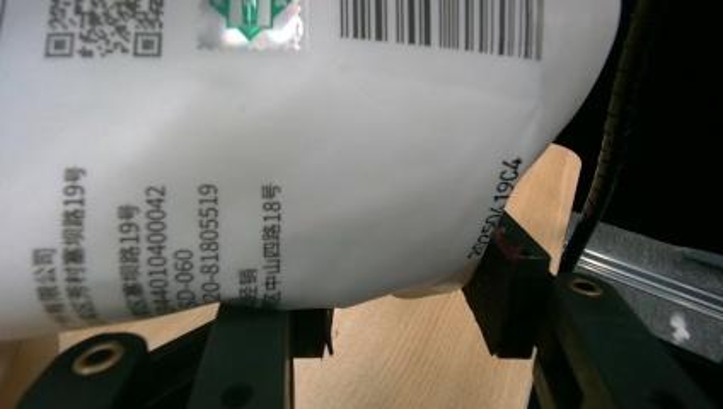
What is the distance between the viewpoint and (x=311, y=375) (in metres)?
0.170

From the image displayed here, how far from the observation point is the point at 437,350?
0.182 m

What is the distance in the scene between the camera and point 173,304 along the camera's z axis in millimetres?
63

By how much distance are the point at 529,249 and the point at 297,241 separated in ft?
0.149

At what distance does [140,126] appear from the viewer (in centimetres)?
5.3

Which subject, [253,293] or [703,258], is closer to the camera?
[253,293]

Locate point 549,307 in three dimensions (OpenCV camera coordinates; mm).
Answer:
(36, 20, 70)

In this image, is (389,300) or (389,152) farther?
(389,300)

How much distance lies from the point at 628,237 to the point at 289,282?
1.409 metres

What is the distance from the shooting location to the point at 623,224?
3.546 feet

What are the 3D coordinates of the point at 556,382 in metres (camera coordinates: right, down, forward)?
(0.036, 0.033, 0.069)

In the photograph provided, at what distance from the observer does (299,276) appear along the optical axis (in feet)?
0.216

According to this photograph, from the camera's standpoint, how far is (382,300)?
0.205m

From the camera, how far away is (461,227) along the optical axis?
69 mm

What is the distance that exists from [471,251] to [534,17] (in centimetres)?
4.2

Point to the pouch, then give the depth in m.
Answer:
(299, 154), 0.058 m

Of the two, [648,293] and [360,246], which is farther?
[648,293]

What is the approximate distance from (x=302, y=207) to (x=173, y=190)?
2.0 cm
